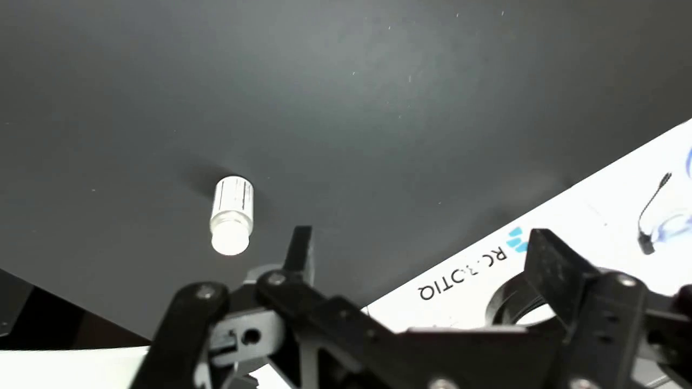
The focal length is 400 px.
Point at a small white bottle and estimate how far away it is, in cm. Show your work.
Location: (231, 211)
Edge pixels: (211, 215), (252, 215)
Apparent size = 252 − 211 = 41 px
True size ≈ 4.8 cm
Depth = focal length × true size / apparent size = 400 × 4.8 / 41 = 46.8 cm
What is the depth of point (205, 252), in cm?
60.3
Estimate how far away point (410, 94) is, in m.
0.514
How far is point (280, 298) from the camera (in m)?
0.106
